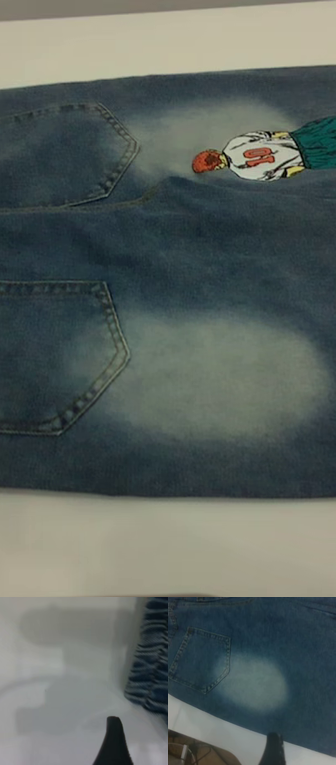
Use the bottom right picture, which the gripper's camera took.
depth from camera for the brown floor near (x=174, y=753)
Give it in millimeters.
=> 1319
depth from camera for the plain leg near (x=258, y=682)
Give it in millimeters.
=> 478
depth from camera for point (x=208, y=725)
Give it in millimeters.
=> 515
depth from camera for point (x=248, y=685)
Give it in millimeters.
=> 483
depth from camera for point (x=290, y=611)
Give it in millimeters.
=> 490
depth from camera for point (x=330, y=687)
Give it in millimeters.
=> 435
